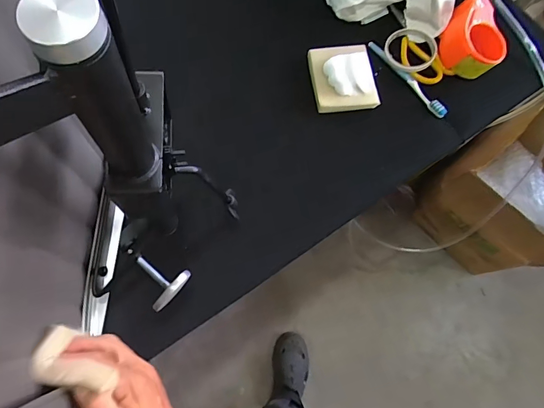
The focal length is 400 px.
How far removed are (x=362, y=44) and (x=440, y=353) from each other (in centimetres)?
108.4

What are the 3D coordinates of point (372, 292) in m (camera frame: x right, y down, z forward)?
(0.321, 0.285, 1.343)

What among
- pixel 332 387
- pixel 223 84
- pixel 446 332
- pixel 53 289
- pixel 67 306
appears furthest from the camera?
pixel 446 332

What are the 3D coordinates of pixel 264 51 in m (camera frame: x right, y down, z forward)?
(-0.017, -0.320, 0.814)

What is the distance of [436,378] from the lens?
1.370 m

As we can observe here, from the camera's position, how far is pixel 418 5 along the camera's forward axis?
2.286 ft

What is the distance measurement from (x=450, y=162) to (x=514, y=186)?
0.165m

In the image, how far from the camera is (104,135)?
0.230 metres

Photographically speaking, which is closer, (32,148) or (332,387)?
(32,148)

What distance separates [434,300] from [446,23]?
3.102ft

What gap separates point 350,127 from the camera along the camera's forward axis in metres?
0.700

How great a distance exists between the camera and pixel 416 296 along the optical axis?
137.1 cm

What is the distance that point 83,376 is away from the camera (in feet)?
1.193

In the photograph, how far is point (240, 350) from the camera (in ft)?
4.269

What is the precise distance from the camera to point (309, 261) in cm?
130.0

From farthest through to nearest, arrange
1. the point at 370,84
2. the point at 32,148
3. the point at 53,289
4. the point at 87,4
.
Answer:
1. the point at 370,84
2. the point at 53,289
3. the point at 32,148
4. the point at 87,4

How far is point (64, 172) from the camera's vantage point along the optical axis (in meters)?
0.420

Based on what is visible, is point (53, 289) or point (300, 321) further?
point (300, 321)

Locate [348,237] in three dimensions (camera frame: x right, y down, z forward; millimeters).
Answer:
(239, 102, 1299)

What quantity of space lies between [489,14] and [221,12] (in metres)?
0.499

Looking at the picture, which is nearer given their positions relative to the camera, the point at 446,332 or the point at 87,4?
the point at 87,4

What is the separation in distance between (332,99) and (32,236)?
0.496 meters

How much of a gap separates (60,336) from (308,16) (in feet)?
2.289
